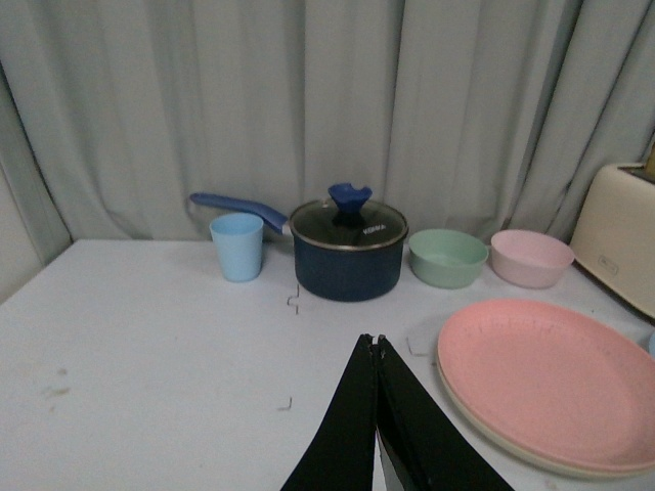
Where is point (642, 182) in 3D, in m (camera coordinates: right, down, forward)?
(0.428, -0.094, 0.550)

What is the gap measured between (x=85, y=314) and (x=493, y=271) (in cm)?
60.3

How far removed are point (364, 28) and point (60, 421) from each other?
558 mm

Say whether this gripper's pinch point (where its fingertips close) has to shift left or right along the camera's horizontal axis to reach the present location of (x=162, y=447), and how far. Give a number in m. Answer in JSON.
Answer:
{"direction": "left", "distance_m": 0.160}

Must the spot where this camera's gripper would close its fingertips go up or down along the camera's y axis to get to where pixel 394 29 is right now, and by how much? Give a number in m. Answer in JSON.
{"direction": "up", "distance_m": 0.308}

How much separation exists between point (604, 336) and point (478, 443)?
0.219 m

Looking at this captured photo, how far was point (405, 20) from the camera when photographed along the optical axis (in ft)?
1.671

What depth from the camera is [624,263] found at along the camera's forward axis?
1.865 feet

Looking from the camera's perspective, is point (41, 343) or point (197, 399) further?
point (41, 343)

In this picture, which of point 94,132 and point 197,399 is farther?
point 94,132

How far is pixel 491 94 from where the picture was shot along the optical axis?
0.575 metres

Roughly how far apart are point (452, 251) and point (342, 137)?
259 mm

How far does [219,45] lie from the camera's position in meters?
0.523

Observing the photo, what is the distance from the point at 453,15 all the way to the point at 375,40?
101 millimetres

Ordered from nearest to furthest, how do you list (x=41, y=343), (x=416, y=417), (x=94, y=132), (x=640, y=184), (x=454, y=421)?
1. (x=416, y=417)
2. (x=454, y=421)
3. (x=41, y=343)
4. (x=640, y=184)
5. (x=94, y=132)

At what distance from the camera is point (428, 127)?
58.6 centimetres

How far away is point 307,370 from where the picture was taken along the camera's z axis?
457mm

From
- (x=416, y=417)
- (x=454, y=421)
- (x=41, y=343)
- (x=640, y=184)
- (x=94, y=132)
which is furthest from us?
(x=94, y=132)

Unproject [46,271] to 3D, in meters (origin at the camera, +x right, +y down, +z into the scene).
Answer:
(-0.439, 0.031, 0.633)

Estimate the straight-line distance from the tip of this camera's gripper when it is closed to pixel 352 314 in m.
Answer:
0.452

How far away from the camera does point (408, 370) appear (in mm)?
85

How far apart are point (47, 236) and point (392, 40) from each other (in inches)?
23.67

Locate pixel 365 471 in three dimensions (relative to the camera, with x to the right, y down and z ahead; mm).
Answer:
(6, 33, 61)

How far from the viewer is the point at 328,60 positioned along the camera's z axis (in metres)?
0.532

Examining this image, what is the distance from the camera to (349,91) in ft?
1.834

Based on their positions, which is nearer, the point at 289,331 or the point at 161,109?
the point at 289,331

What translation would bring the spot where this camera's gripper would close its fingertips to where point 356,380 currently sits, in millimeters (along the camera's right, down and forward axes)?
(-3, 4, -21)
